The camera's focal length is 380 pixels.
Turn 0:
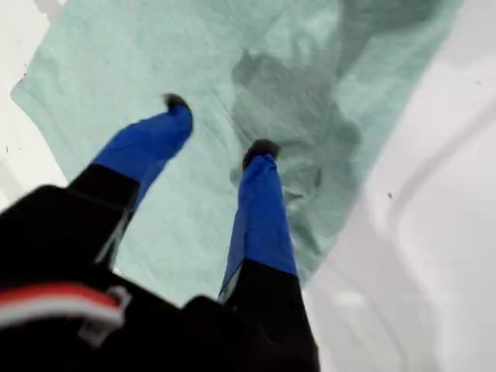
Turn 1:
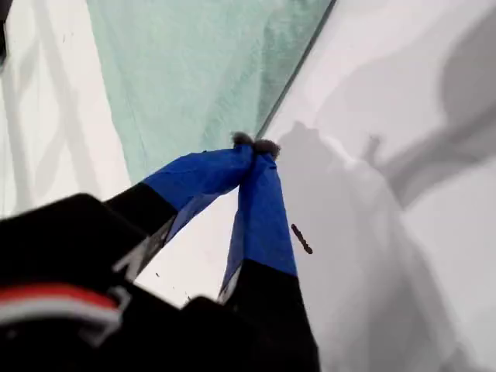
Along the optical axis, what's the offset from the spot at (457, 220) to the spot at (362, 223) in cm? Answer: approx. 2.4 cm
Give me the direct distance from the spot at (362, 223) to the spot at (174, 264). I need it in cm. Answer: approx. 14.1 cm
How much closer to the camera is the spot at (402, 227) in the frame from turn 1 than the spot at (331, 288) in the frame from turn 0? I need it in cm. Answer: 10.9 cm
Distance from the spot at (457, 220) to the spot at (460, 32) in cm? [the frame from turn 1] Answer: approx. 6.2 cm
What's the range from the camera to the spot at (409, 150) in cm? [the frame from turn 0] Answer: approx. 19.7 cm
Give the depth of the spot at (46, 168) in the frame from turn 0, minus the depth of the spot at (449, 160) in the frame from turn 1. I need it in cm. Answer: 27.0 cm
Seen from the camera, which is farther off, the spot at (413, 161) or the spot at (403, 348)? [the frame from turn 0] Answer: the spot at (403, 348)
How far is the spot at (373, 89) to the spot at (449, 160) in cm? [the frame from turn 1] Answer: approx. 3.9 cm
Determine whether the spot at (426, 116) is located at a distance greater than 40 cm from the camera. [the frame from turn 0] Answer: no
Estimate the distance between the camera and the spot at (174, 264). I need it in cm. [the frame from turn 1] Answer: approx. 25.3 cm
